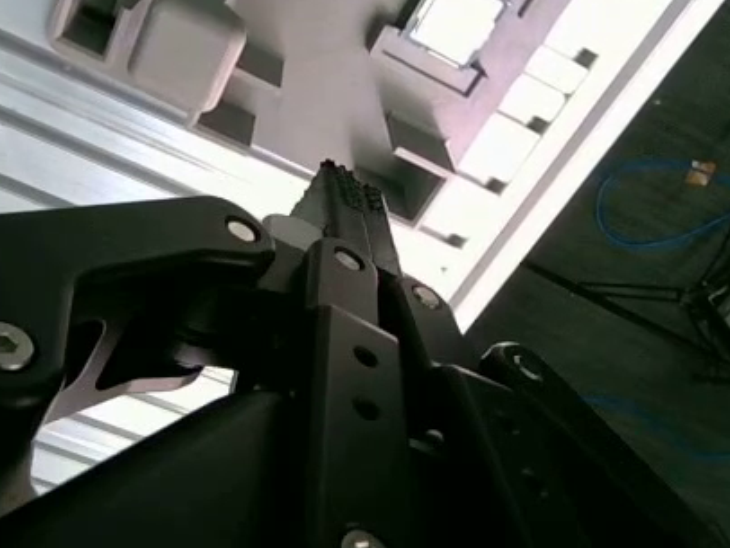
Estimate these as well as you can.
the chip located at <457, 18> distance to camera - 0.330 m
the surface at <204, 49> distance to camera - 0.204 m
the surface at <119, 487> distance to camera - 0.067 m
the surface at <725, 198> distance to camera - 1.414 m
